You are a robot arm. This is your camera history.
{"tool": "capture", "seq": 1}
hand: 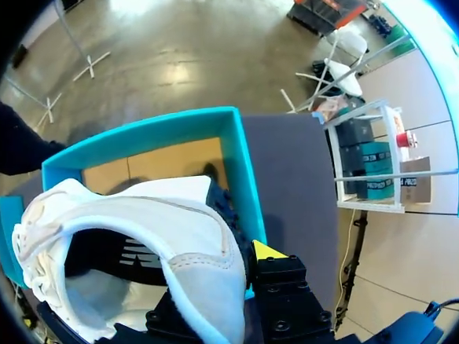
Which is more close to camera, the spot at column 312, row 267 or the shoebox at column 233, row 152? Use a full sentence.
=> Of the spot at column 312, row 267 and the shoebox at column 233, row 152, the lower depth value goes to the shoebox at column 233, row 152.
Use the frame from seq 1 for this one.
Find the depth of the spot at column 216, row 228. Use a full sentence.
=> The picture puts the spot at column 216, row 228 at a depth of 82 mm.
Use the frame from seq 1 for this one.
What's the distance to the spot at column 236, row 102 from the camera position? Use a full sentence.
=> The spot at column 236, row 102 sits 1240 mm from the camera.
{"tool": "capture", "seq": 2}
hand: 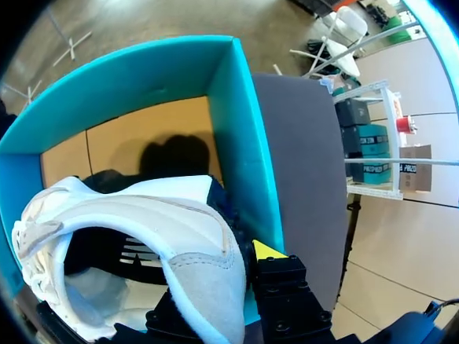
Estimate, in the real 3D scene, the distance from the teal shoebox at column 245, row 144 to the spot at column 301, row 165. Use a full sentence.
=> The teal shoebox at column 245, row 144 and the spot at column 301, row 165 sit about 206 mm from each other.
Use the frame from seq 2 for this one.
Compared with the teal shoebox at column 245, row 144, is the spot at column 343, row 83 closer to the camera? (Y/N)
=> N
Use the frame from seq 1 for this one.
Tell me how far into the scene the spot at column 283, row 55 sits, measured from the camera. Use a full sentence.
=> The spot at column 283, row 55 appears at a camera distance of 1414 mm.
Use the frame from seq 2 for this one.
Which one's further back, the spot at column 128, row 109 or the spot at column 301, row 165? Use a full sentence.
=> Between the spot at column 128, row 109 and the spot at column 301, row 165, the more distant from the lens is the spot at column 301, row 165.
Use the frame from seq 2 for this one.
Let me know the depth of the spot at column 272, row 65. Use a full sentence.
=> The estimated depth of the spot at column 272, row 65 from the camera is 1174 mm.
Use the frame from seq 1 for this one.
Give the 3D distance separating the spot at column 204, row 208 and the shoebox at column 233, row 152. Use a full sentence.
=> From the spot at column 204, row 208 to the shoebox at column 233, row 152 it is 189 mm.
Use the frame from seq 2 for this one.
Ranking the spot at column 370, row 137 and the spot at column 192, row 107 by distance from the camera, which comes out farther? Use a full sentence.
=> As for the spot at column 370, row 137 and the spot at column 192, row 107, the farther away is the spot at column 370, row 137.
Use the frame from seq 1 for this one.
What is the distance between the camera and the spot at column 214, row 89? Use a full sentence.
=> The camera is separated from the spot at column 214, row 89 by 1212 mm.
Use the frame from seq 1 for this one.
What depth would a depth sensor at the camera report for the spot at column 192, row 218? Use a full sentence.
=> The distance between the lens and the spot at column 192, row 218 is 81 mm.
